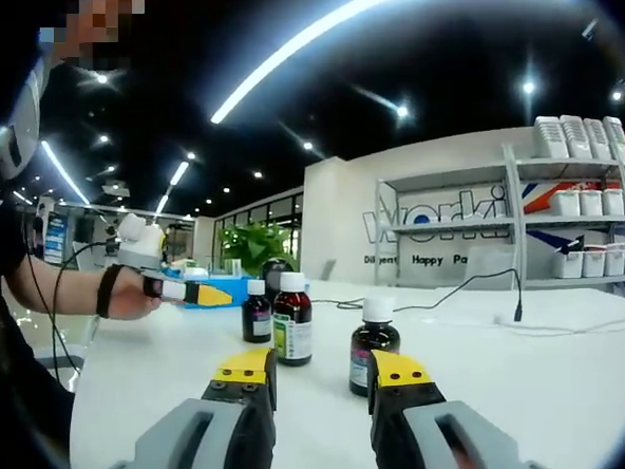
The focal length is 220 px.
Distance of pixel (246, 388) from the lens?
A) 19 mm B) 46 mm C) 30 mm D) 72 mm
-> D
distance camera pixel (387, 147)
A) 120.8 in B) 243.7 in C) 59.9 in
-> A
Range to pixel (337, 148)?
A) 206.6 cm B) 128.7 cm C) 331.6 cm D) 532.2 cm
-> C
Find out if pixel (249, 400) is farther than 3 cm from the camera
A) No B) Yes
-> B
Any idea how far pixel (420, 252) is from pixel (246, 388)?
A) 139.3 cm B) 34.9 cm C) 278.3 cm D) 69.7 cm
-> C
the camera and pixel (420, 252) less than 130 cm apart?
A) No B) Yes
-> A
